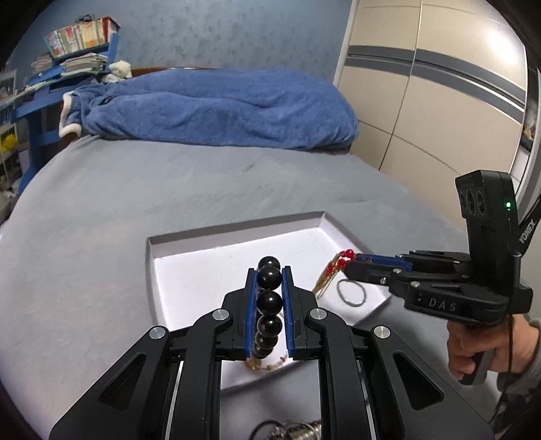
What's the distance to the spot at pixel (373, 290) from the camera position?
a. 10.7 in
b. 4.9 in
a
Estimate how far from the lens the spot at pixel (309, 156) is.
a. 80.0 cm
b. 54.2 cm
a
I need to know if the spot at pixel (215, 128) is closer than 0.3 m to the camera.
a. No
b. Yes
a
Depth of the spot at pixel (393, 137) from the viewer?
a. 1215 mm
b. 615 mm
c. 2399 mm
a
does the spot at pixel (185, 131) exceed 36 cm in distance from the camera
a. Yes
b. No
a
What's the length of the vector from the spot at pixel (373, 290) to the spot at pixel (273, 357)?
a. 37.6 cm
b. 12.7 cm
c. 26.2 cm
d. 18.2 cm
d
